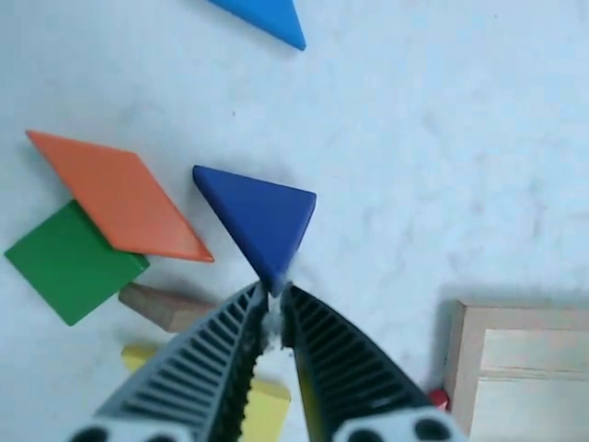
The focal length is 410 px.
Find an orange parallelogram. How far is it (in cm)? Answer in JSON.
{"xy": [118, 195], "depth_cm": 14.1}
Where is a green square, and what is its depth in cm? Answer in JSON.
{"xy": [71, 262], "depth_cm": 14.7}
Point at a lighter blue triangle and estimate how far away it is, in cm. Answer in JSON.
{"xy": [262, 14], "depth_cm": 14.0}
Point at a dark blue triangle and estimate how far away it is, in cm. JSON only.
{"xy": [260, 215], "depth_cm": 13.9}
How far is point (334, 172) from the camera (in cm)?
15.8
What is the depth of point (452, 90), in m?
0.157
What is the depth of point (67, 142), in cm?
13.6
